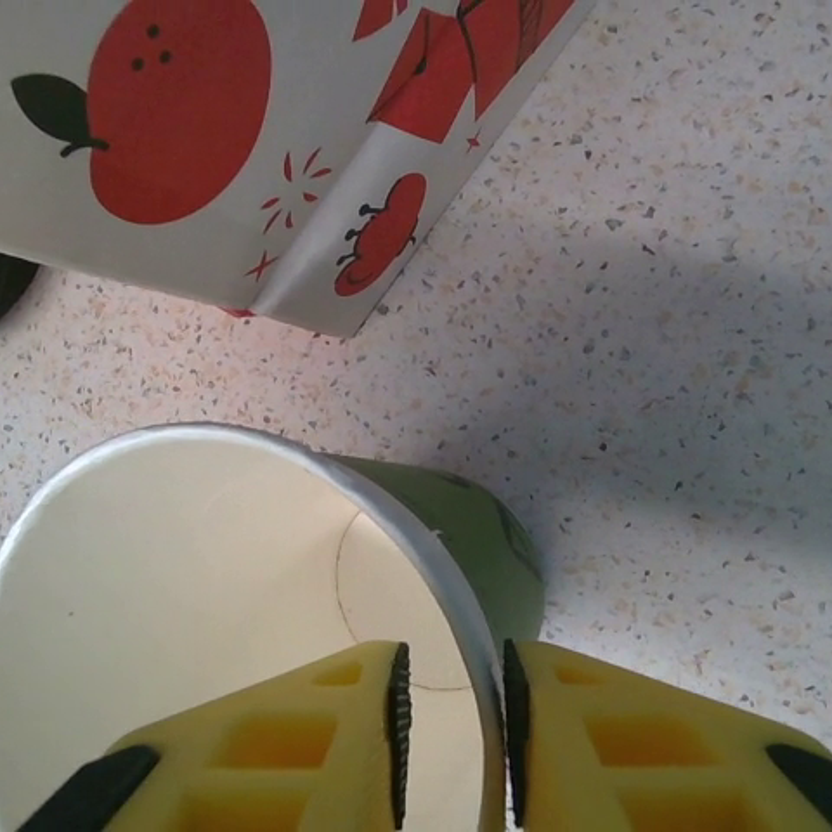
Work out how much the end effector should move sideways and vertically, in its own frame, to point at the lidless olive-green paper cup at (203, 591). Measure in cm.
You'd move 5.5 cm to the left and 2.7 cm down.
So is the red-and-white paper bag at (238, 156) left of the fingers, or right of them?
The answer is left.
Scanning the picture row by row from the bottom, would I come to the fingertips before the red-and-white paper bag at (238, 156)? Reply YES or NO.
YES.
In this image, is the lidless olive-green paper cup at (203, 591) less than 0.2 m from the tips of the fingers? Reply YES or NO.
YES
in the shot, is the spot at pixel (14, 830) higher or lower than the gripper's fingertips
In the shot, the spot at pixel (14, 830) appears lower than the gripper's fingertips.
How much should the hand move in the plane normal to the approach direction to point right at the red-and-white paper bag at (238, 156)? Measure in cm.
Aligning the claw with the red-and-white paper bag at (238, 156) in the tool frame takes 3.8 cm to the left and 6.2 cm up.
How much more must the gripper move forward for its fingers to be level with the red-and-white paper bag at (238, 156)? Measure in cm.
About 5.8 cm, forward only.
